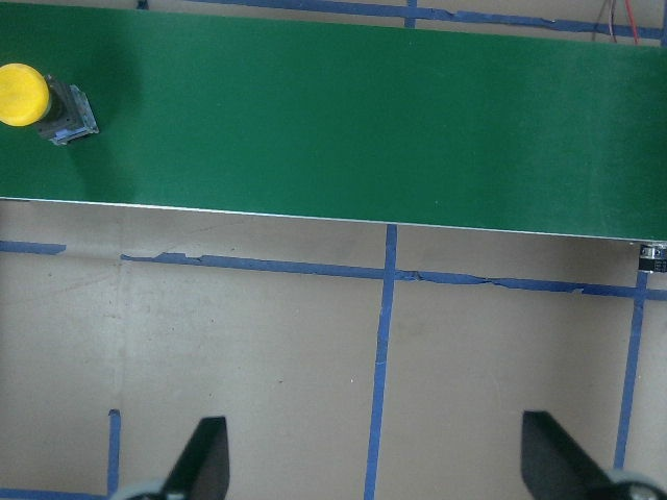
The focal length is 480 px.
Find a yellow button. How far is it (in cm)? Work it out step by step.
Position in the image: (24, 89)
Endpoints: (25, 65), (25, 125)
Size in the image = 125 - 65 = 60 px
Actual size: about 3.8 cm
Distance from the camera = focal length * actual size / size in the image = 480 * 3.8 / 60 = 30.4 cm
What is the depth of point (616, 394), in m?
0.46
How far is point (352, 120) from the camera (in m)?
0.38
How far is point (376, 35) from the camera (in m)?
0.37
